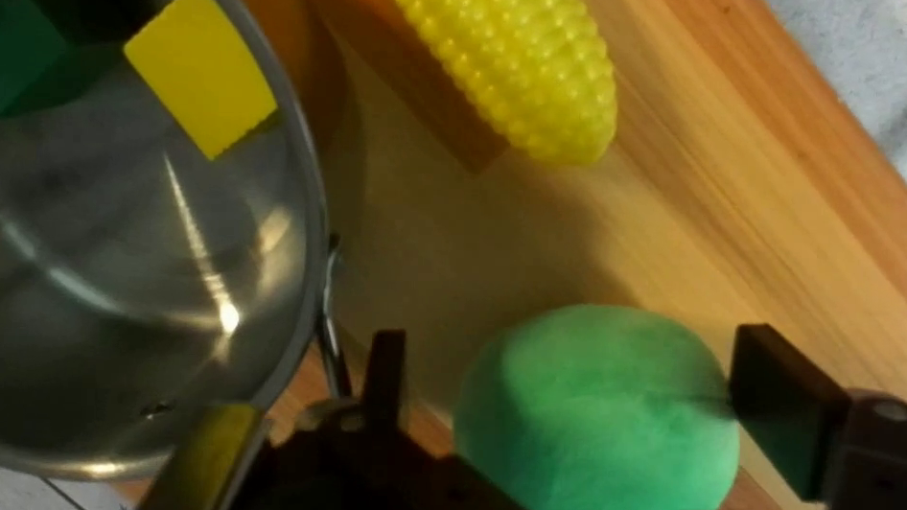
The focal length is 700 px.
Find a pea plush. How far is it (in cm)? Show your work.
Location: (593, 412)
Opposite edges: (453, 414), (729, 409)
Apparent size = √((729 - 453)² + (414 - 409)²) = 276 px
Physical size ≈ 6.4 cm
Depth = focal length · physical size / apparent size = 700 · 6.4 / 276 = 16.2 cm
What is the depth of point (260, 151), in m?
0.188
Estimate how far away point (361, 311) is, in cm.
20.3
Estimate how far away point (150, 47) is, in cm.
15.6
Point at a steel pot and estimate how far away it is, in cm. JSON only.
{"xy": [100, 241], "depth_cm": 20.2}
